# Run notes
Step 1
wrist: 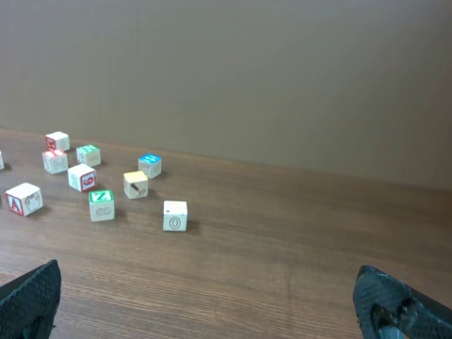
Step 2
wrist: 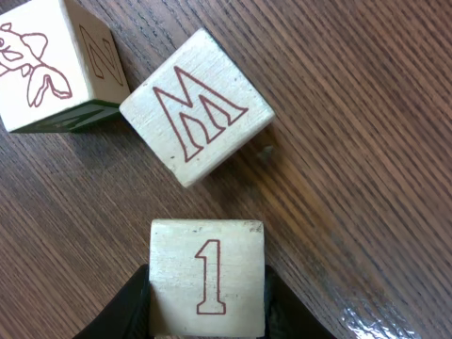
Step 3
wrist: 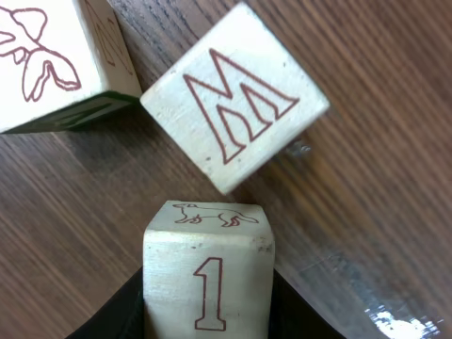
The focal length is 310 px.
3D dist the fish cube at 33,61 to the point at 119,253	66 mm
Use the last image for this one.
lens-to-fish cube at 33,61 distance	64 mm
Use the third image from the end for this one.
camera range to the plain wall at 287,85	567 mm
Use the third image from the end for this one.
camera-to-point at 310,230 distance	447 mm
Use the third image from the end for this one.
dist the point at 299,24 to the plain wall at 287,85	102 mm
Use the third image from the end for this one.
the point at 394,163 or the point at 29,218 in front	the point at 29,218
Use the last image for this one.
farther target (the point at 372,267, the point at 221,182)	the point at 372,267
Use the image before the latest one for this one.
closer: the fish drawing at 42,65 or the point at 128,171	the fish drawing at 42,65
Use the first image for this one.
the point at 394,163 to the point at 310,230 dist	291 mm
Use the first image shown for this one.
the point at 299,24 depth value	523 mm
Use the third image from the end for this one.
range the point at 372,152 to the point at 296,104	181 mm
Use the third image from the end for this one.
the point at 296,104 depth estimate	582 mm
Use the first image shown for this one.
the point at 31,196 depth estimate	389 mm
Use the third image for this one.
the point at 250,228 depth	79 mm
